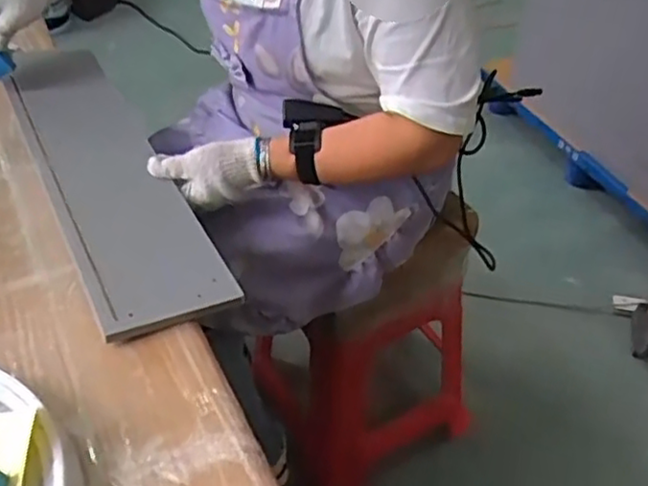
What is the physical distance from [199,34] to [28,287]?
616 mm

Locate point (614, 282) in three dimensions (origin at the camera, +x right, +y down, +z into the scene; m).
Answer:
(0.811, 0.110, 1.887)

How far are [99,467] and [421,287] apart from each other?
0.700 m

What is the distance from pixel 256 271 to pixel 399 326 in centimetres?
46.0

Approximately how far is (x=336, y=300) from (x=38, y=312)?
0.387 metres

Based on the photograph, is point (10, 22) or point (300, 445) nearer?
point (10, 22)

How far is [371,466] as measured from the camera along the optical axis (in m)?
1.383

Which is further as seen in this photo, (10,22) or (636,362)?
(636,362)

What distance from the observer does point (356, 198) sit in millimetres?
864

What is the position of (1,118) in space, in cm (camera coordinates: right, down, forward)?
(-41.2, -15.9, 89.1)

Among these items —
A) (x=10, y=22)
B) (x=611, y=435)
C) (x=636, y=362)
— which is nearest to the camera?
(x=10, y=22)

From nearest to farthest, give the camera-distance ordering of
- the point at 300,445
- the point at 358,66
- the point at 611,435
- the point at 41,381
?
the point at 41,381
the point at 358,66
the point at 300,445
the point at 611,435

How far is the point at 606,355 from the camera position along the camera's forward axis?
171.1 cm

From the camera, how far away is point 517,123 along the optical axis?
247.8 centimetres

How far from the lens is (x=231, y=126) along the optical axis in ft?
3.138

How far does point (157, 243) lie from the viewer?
0.728 meters

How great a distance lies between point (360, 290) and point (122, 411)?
42.5 centimetres

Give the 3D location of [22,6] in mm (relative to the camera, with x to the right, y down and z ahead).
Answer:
(-387, -305, 893)

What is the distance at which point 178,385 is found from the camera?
1.939 feet

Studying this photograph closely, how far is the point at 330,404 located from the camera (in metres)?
1.354

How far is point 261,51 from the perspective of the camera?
0.801m

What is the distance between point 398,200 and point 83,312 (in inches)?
16.85

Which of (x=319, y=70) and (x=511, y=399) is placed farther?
(x=511, y=399)
